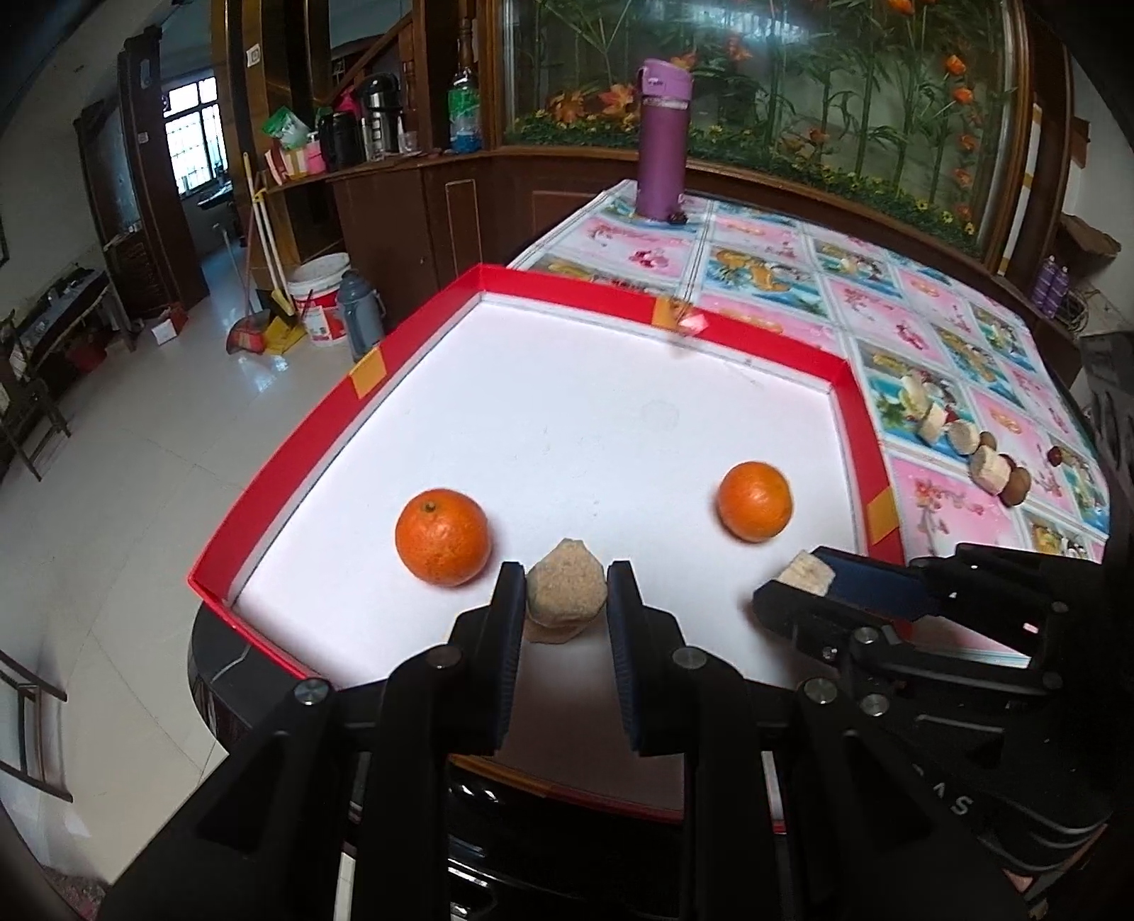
How much distance separates the camera from the purple flask located at <667, 161>? -> 42.9 centimeters from the camera.
What's the orange fruit located at <443, 538>'s width? -> Probably around 3.3 centimeters.
Along the viewing direction, how far away is the orange fruit located at <443, 538>? -> Close to 13.3 centimeters.
